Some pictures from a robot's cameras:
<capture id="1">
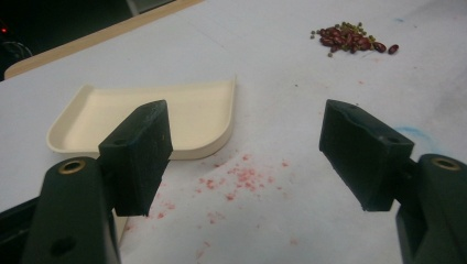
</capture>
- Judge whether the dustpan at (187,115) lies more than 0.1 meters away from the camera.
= yep
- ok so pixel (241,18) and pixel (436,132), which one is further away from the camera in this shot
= pixel (241,18)
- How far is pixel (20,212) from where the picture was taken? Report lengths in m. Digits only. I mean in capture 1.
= 0.063
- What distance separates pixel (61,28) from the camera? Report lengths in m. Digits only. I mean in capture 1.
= 1.478
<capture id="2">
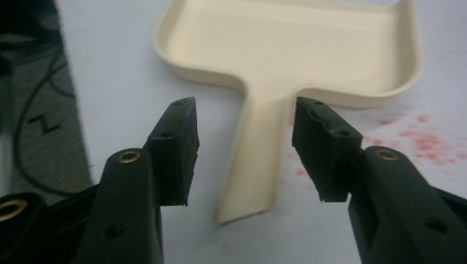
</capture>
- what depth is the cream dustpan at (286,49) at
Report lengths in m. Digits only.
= 0.178
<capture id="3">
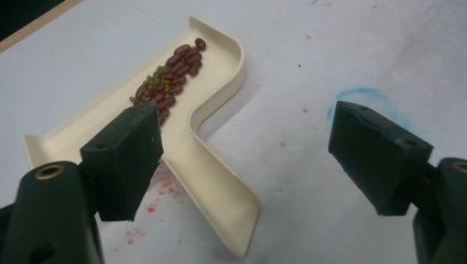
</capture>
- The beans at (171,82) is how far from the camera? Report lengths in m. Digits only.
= 0.202
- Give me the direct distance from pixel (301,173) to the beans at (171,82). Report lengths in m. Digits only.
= 0.129
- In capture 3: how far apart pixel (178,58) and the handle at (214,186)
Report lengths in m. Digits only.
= 0.122
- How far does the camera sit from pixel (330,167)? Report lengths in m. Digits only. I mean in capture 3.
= 0.138
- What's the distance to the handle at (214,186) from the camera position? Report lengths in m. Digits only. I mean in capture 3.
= 0.150
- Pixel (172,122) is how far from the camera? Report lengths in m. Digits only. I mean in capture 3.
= 0.184
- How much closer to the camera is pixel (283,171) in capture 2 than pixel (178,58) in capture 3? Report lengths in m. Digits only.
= 0.071
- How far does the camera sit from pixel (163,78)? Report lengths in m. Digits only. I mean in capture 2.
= 0.172
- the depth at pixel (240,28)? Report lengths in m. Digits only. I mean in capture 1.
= 0.338
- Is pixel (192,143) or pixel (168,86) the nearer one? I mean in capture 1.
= pixel (192,143)
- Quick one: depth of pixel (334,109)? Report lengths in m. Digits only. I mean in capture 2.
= 0.156
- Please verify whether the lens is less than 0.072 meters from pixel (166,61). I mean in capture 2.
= nope
